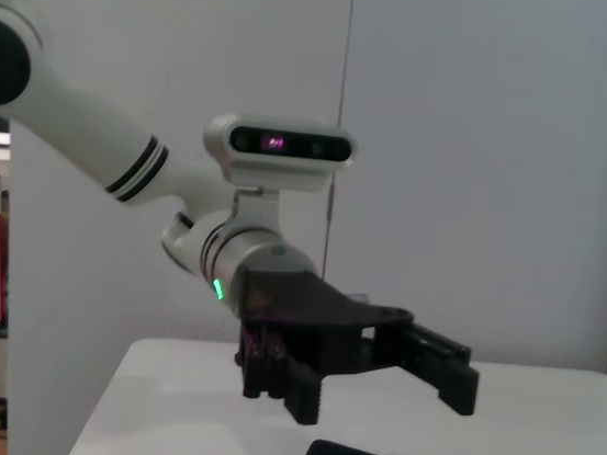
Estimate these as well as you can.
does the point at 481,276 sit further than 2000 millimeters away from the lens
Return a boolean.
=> False
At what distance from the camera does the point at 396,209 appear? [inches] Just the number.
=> 33
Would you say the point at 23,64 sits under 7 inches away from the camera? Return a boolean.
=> False
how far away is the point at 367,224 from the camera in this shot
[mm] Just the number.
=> 829
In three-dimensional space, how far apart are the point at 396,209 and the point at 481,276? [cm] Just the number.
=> 14
